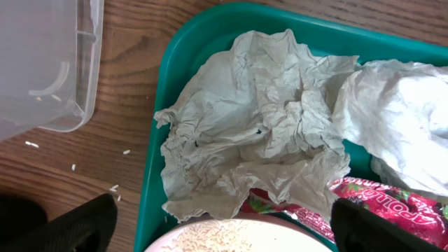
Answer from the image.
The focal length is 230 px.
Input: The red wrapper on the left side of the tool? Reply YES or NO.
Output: NO
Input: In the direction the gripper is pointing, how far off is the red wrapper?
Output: 0.018 meters
